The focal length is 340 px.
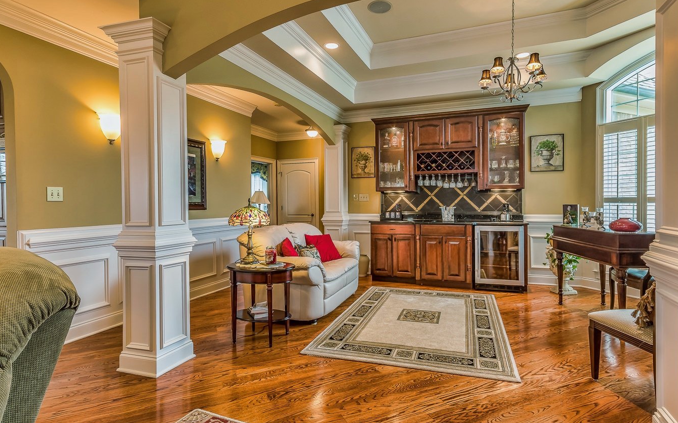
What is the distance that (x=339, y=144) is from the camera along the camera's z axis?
569 centimetres

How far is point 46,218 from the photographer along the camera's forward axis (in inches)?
119

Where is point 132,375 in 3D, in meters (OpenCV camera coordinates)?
(-1.45, 1.16, 2.49)

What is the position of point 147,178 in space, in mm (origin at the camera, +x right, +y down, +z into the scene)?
(-1359, -238, 2479)

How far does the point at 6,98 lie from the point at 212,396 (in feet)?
9.37

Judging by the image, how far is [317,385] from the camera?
2.32 m

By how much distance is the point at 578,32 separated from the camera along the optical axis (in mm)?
3645

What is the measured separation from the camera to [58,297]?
880 mm

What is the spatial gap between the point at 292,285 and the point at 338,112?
3.31m

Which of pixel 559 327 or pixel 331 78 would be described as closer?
pixel 559 327

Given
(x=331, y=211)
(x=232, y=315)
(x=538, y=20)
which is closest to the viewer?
(x=232, y=315)

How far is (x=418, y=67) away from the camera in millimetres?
4516

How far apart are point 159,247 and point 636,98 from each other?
5.24 meters

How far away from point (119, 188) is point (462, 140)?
4392 mm

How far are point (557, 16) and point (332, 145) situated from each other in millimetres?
3396

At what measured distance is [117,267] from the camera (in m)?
3.61

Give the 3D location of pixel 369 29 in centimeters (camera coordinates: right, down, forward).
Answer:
(37, -214, 397)

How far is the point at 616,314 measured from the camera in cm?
220

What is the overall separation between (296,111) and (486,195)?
3.13 m

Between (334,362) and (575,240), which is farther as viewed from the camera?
(575,240)

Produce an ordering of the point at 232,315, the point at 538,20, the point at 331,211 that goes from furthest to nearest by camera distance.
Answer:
the point at 331,211, the point at 538,20, the point at 232,315

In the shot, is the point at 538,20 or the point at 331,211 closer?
the point at 538,20

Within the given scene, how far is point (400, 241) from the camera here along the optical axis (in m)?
5.15
